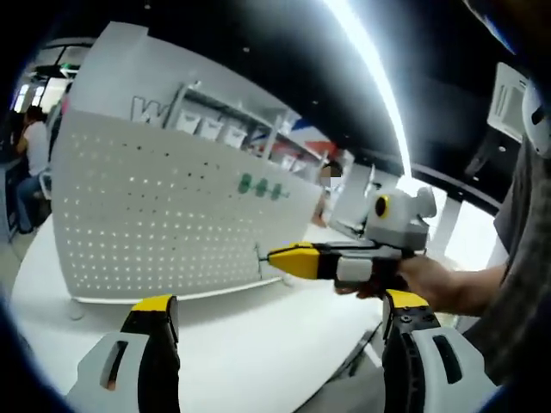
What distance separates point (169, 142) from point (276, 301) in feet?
1.678

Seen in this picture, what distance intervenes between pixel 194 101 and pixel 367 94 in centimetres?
269.3

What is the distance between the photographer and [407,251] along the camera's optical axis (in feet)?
0.499

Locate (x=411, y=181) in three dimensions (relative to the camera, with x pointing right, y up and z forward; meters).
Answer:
(4.041, 0.884, 4.407)

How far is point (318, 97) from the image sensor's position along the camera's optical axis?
9.538 feet

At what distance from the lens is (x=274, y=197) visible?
472 mm

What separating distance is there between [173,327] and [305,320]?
0.494m

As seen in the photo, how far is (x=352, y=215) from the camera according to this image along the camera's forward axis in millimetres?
4991

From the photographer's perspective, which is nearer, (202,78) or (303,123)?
(202,78)

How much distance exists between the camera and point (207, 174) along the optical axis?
1.062 ft

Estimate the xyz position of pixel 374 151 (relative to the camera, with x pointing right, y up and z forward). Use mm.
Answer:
(2666, 1627, 4414)

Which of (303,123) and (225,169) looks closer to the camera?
(225,169)

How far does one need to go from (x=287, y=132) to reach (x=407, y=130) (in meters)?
2.446

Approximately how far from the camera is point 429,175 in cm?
407.6

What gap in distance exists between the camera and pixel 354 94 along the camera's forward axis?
245.7 centimetres

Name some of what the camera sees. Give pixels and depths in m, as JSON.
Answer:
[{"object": "white worktop", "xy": [257, 343], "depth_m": 0.336}]

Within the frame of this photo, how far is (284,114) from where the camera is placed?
2740mm

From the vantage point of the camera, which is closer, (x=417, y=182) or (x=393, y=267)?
(x=393, y=267)
